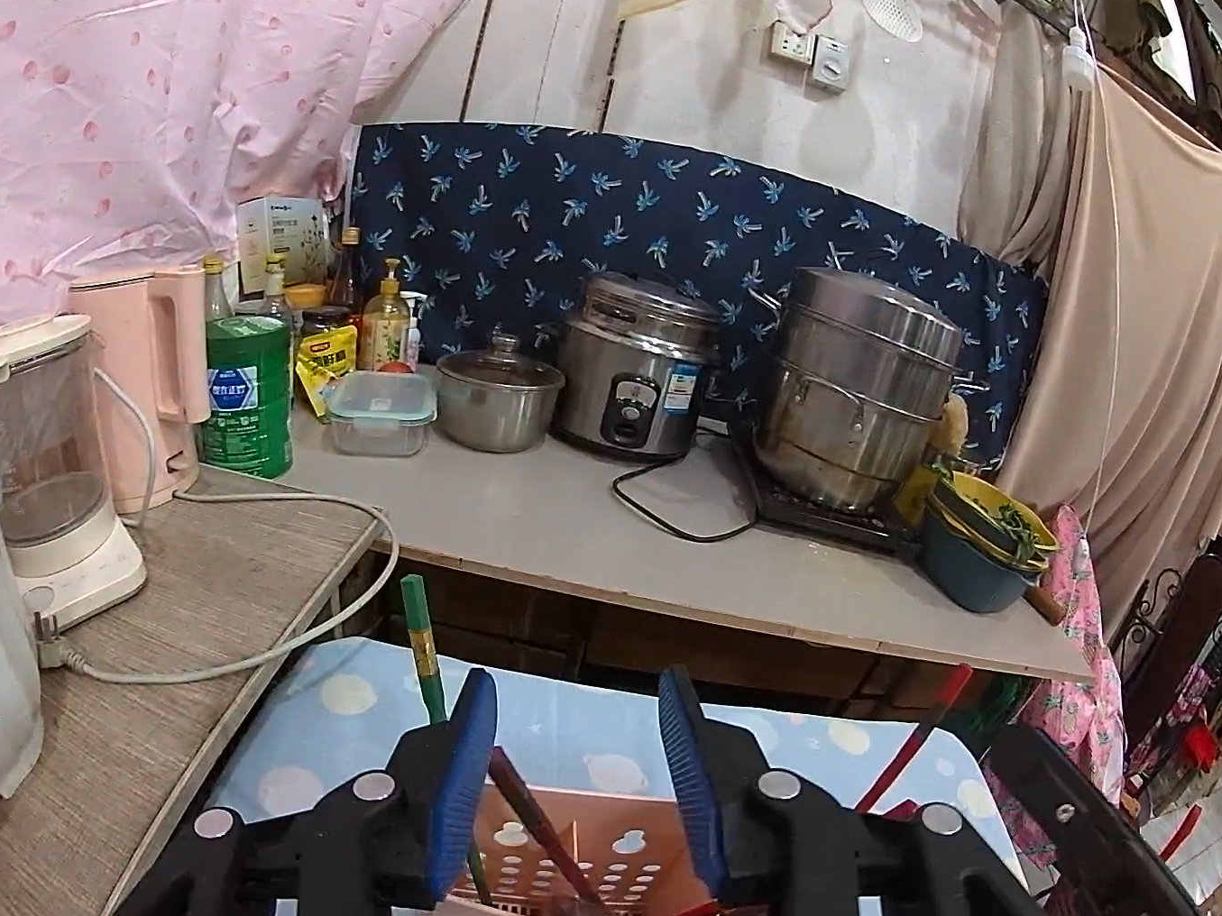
Prompt: In a mirror-image copy of this picture, where would the pink kettle be relative to the rice cooker: right or left?
Response: right

Prompt: If you covered the left half of this photo with your hand, would most of the pink kettle still be visible?
Response: no

Prompt: With only the camera's flash lighting them and equally reflective surfaces, which should I tell someone will look brighter, the pink kettle or the rice cooker?
Response: the pink kettle

Prompt: Suppose a depth sensor read the rice cooker as exactly as far away as the pink kettle, and the reading for the pink kettle was accurate. Was the reading for the rice cooker too high or too low?
Response: too low

